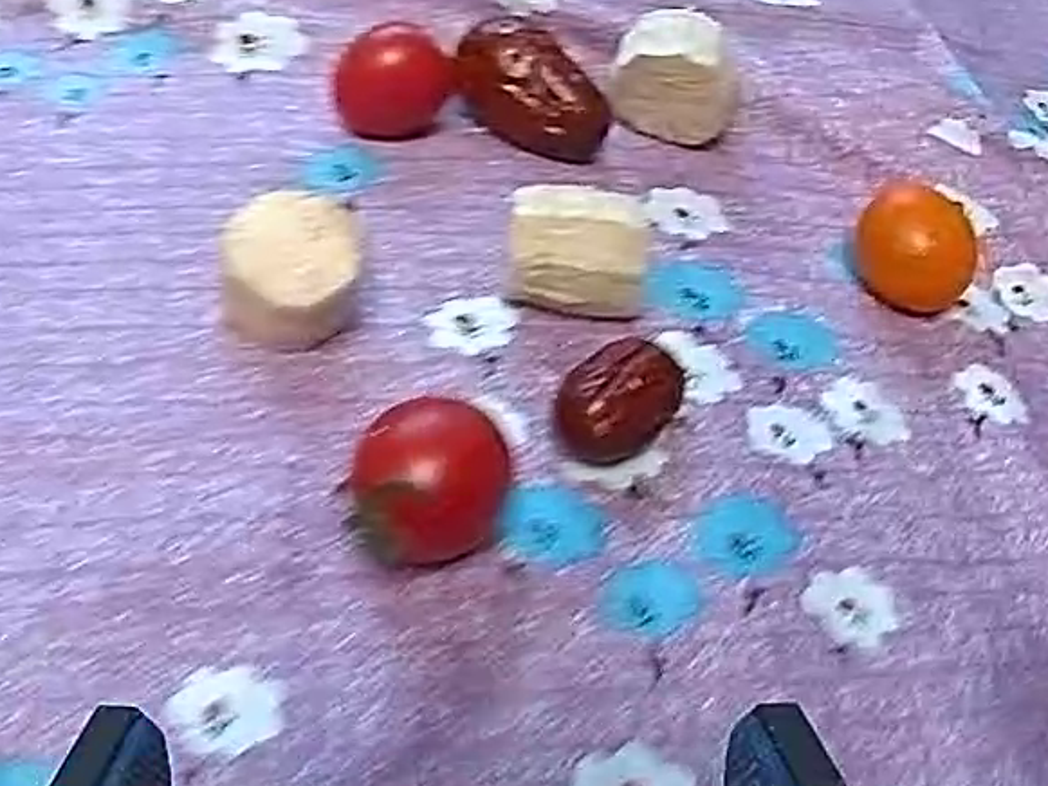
The width of the dark red tomato at <433, 464> is 29 millimetres.
